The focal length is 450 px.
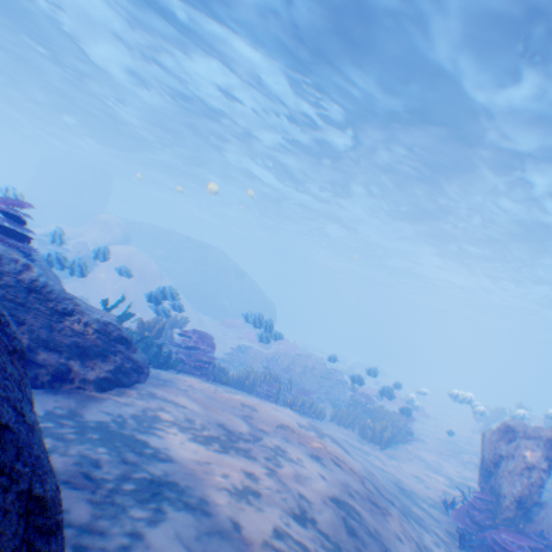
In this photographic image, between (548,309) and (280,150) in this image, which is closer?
(280,150)

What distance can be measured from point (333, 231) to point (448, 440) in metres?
29.5

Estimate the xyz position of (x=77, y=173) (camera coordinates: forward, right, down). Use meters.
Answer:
(45.80, -19.62, -10.01)

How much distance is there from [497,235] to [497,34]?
19964 millimetres

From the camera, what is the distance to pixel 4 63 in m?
30.1

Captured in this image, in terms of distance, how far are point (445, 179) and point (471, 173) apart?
72.0 inches

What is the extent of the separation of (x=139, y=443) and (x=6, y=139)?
66.2 m

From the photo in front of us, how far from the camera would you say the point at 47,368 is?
6005mm

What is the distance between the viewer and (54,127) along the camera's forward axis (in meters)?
43.1

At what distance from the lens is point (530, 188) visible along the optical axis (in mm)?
21935

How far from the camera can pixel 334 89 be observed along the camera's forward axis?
750 inches

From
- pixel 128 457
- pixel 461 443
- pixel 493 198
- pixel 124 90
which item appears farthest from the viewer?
pixel 124 90

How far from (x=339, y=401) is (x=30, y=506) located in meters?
19.7

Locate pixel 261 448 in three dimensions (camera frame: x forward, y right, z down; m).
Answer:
(5.85, -0.18, 2.32)

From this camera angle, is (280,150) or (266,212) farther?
(266,212)

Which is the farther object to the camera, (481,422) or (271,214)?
(271,214)

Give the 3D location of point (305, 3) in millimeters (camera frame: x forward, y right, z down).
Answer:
(14616, 941, -8443)

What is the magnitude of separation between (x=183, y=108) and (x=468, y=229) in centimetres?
2045

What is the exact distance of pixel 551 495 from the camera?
41.8ft

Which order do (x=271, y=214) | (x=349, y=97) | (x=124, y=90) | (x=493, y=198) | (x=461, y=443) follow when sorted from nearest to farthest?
(x=349, y=97)
(x=461, y=443)
(x=493, y=198)
(x=124, y=90)
(x=271, y=214)

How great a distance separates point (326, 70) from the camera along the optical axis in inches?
706

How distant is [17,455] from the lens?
2245mm

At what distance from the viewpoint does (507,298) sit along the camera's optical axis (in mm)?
51977
